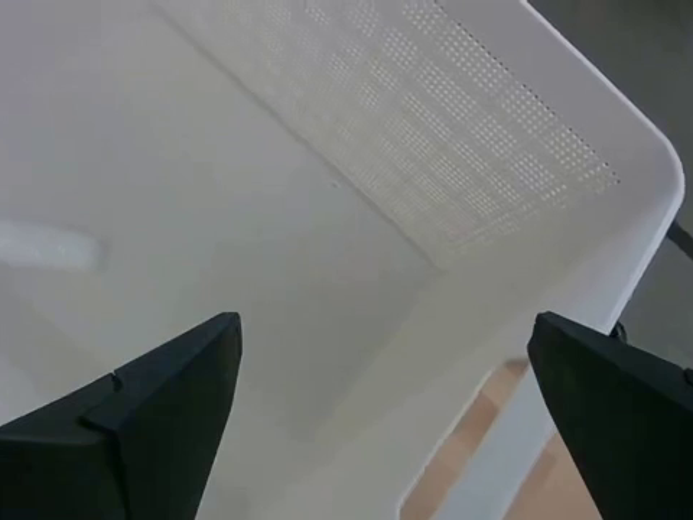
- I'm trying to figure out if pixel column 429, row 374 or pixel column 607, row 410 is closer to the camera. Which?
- Pixel column 607, row 410
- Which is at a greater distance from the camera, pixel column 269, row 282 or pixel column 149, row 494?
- Pixel column 269, row 282
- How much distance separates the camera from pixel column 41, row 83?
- 35.2 cm
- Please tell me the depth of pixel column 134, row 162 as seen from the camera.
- 35.3 cm
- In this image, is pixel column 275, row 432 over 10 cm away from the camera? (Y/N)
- Y
